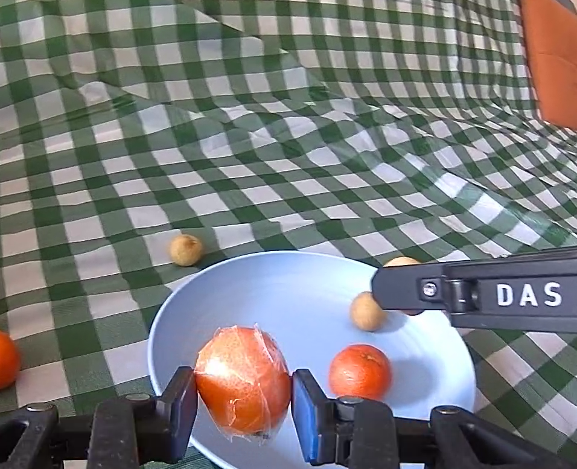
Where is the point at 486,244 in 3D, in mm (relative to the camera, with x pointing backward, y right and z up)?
(-456, 216, -7)

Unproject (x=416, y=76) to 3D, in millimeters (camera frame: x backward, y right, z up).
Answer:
(-811, 251, 308)

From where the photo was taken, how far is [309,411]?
107 mm

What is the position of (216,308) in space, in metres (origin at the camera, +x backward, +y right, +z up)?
(-0.301, -0.049, -0.050)

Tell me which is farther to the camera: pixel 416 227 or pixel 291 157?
pixel 291 157

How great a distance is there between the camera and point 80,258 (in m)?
0.340

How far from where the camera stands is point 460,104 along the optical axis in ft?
2.845

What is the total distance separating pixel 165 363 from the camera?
0.240m

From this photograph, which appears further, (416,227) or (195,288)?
(416,227)

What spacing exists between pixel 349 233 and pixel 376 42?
1.606ft

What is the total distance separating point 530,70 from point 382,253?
942 mm

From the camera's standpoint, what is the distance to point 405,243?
1.430ft

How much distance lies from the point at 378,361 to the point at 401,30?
727mm

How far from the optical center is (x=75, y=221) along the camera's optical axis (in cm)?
38.4

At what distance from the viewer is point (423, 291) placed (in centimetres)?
16.2

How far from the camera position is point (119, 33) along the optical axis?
1.743 ft

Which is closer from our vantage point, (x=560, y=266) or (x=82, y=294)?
(x=560, y=266)

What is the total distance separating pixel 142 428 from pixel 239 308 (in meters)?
0.220

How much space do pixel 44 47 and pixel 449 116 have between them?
692mm

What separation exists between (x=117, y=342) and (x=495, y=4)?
1124 mm

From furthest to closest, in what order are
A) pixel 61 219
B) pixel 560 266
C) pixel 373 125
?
1. pixel 373 125
2. pixel 61 219
3. pixel 560 266

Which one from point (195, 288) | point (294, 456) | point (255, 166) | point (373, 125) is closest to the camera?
point (294, 456)

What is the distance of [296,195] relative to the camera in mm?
482
